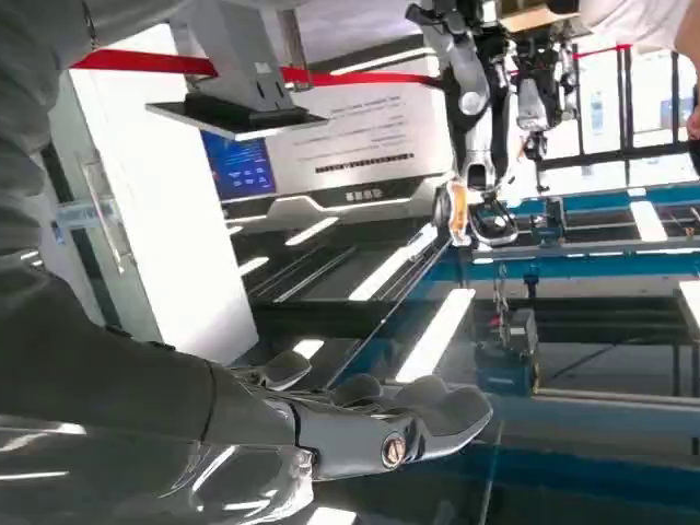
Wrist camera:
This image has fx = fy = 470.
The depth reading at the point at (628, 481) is 6.3 feet.
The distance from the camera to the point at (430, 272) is 14.6 feet.
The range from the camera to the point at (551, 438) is 7.7 feet.
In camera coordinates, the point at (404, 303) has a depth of 13.0 feet.
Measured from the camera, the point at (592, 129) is 18.5 feet away.
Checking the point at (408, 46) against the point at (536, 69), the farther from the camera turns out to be the point at (408, 46).
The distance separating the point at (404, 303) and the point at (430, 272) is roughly 2.0 feet.
